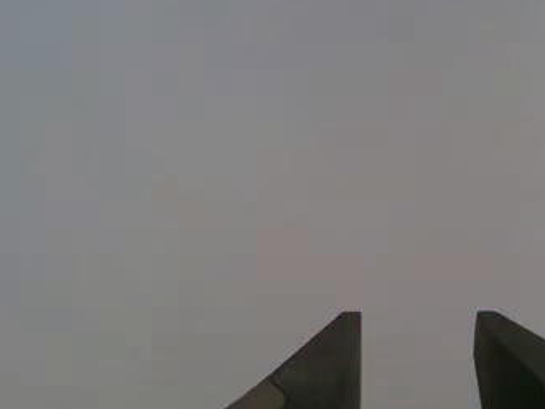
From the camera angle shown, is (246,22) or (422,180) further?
(246,22)

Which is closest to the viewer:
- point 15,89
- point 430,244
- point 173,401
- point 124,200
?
point 173,401

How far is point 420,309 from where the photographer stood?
0.506ft

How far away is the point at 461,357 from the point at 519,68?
13.0 cm

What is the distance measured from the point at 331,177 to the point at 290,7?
0.310 feet

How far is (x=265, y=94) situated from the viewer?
0.693 ft

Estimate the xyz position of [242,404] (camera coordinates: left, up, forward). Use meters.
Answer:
(0.004, -0.025, 0.066)

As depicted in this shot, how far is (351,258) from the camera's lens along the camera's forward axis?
167 mm

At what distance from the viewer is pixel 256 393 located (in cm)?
6.9

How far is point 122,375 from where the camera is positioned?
0.15 m

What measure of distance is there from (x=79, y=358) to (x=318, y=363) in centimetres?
10.0

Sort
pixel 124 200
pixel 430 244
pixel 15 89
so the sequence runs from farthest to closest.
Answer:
1. pixel 15 89
2. pixel 124 200
3. pixel 430 244

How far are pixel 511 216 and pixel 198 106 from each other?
12.1 centimetres

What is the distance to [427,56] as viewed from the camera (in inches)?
8.59

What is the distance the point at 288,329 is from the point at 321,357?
3.02 inches

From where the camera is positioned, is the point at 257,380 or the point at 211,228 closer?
the point at 257,380

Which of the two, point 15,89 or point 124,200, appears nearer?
point 124,200

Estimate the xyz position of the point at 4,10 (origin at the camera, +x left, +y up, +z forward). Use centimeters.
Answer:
(10.9, 8.0, 24.9)

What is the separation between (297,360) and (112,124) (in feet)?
0.49

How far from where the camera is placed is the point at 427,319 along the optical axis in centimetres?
15.2

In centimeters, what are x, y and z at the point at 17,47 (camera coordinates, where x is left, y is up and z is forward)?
(9.9, 6.2, 23.5)

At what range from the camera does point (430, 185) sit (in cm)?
18.1

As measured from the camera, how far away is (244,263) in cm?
16.9
